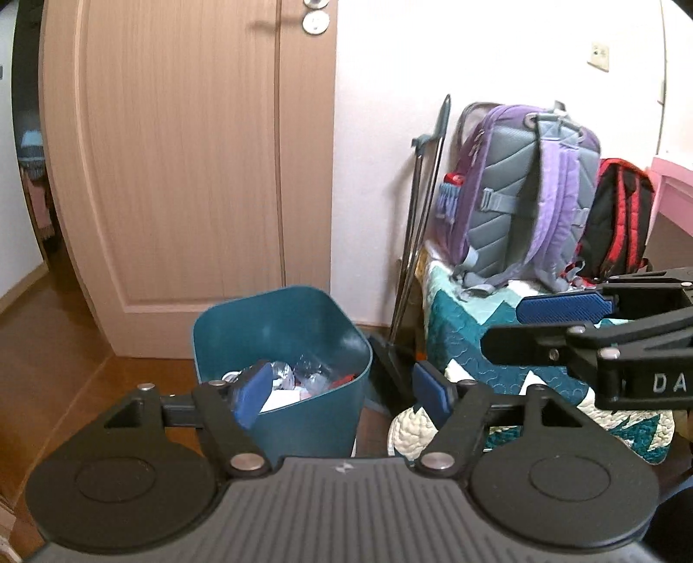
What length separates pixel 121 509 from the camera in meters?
0.036

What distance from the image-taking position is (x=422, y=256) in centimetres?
83.2

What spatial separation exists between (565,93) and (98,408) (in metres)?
1.602

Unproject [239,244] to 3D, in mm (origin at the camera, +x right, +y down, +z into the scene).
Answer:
(-262, -108, 774)

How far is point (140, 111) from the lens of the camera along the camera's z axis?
1.796ft

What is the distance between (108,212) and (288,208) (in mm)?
488

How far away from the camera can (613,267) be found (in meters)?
0.654

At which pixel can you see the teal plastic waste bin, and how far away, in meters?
(303, 416), 0.358 meters

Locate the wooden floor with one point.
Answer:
(65, 381)

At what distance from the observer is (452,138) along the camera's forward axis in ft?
2.273

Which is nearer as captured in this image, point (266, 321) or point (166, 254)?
point (266, 321)

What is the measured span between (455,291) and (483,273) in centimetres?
9.9

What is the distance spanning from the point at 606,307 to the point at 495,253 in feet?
1.830

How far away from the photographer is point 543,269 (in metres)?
0.640

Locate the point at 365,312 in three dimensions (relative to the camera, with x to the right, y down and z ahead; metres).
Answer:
(0.064, 0.080, 1.033)

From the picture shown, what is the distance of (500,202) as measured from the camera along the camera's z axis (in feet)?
1.910

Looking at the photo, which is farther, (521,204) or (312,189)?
(312,189)

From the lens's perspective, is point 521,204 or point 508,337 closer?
point 508,337

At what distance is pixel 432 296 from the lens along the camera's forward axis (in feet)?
2.191
